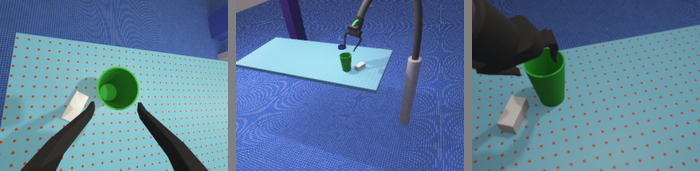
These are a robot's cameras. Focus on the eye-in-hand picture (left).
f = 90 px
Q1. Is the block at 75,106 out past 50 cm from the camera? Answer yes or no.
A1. no

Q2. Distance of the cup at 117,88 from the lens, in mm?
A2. It's about 263 mm away.

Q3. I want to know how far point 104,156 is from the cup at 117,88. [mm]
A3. Straight line: 186 mm.

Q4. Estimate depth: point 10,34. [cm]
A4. Maybe 78.9 cm.

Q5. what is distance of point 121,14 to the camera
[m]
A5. 1.087 m, roughly.

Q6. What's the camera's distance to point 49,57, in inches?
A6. The depth is 9.9 in.

